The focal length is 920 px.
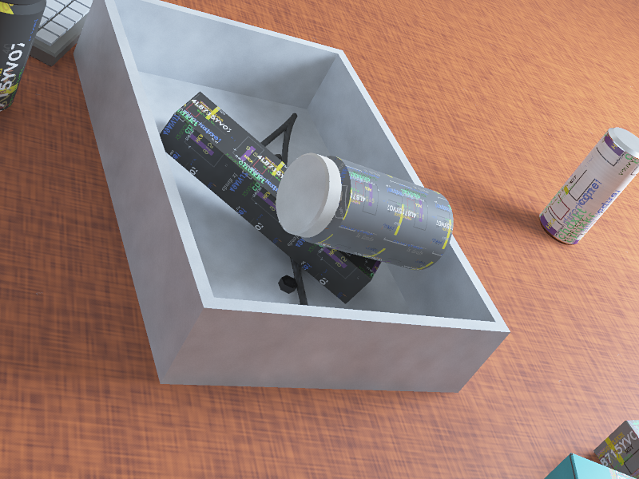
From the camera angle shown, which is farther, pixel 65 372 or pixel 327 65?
pixel 327 65

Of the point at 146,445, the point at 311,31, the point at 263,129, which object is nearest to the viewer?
the point at 146,445

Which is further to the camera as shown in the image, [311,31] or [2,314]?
[311,31]

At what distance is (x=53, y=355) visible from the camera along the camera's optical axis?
0.578 metres

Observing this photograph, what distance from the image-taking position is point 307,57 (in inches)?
36.36

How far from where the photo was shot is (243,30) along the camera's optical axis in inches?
34.49

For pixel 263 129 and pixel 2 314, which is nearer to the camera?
pixel 2 314

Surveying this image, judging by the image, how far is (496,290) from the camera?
0.888 m

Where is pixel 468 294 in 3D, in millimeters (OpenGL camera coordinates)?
(119, -44, -732)

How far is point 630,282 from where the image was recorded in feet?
3.406

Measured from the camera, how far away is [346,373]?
0.667m

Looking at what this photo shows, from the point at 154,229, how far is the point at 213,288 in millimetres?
77

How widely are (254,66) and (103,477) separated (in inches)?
19.43

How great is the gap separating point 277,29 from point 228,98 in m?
0.217

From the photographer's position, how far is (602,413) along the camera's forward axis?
81.8 centimetres

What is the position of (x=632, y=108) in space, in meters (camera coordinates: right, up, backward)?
(0.517, 0.217, -1.519)

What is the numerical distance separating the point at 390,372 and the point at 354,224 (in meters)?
0.115

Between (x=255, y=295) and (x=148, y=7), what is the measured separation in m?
0.297

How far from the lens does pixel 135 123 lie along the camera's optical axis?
0.692 m

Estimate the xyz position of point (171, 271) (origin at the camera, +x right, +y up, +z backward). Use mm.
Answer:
(-98, -21, -607)

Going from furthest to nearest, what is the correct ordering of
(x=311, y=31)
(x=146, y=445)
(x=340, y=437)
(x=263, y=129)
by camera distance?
(x=311, y=31)
(x=263, y=129)
(x=340, y=437)
(x=146, y=445)

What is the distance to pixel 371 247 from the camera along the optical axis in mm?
693

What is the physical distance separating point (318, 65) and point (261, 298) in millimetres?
321
